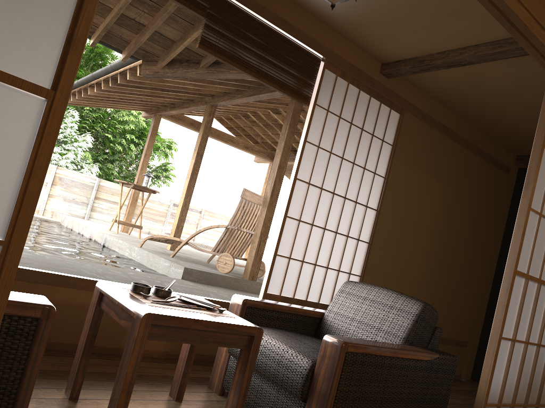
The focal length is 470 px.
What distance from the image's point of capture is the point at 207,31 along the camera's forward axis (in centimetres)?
297

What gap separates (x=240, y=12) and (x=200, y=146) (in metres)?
3.07

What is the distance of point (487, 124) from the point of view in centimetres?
450

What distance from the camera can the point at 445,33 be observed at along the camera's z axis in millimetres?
3138

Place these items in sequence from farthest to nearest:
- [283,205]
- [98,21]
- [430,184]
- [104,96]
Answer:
1. [104,96]
2. [430,184]
3. [98,21]
4. [283,205]

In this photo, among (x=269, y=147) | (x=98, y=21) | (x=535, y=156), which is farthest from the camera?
(x=269, y=147)

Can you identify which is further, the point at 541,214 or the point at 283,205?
the point at 283,205

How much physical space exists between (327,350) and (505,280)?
85 centimetres

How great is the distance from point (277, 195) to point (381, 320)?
7.36ft

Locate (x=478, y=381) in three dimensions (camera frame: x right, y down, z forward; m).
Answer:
(2.22, 1.82, 5.08)

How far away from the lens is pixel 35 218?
726 cm

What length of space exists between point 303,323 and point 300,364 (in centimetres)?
74

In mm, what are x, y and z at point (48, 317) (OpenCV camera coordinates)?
(-595, 276, 1251)

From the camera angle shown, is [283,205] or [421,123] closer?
[283,205]

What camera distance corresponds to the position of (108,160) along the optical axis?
54.7ft

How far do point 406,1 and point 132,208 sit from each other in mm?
5554

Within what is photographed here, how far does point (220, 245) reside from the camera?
15.4 ft

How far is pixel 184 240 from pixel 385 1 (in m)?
2.92

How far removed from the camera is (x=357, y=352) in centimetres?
200

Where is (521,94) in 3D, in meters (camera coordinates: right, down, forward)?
(1.96, -0.94, 3.72)

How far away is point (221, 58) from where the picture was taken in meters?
3.04

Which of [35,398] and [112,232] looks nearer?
[35,398]

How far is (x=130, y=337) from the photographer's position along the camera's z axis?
1654 millimetres
